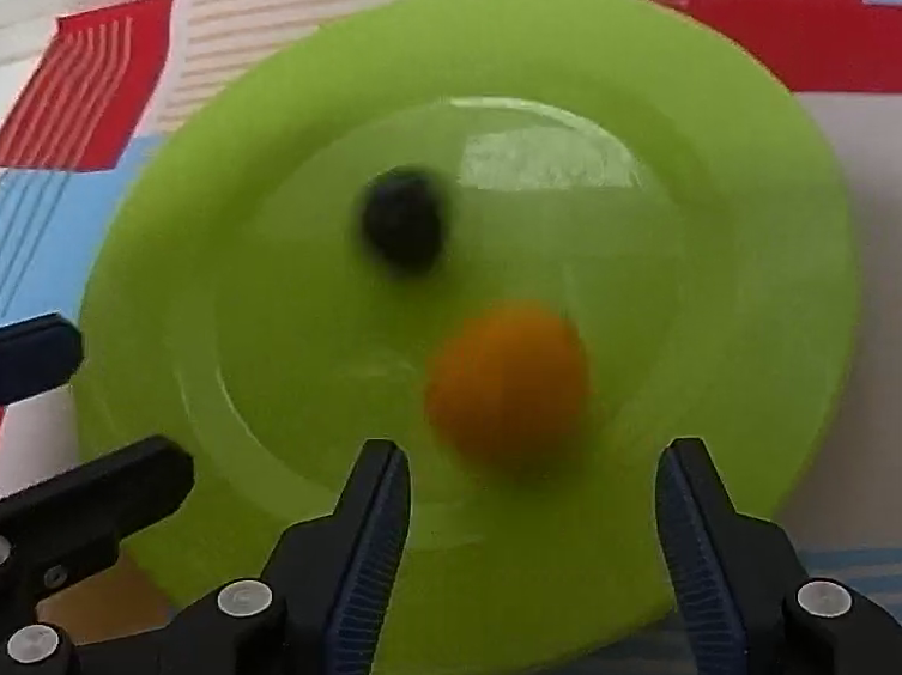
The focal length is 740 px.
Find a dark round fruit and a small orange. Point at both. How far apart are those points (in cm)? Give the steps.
Dark round fruit: pixel (404, 223), depth ~ 19.3 cm
Small orange: pixel (510, 375), depth ~ 14.6 cm
Offset in the image plane ~ 4.4 cm
Depth offset = 19.3 - 14.6 = 4.7 cm
Straight-line distance = sqrt(offset in the image plane**2 + depth offset**2) = sqrt(4.4**2 + 4.7**2) = 6.4 cm
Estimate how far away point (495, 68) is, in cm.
23.4
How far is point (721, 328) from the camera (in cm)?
17.1
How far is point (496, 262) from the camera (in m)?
0.199
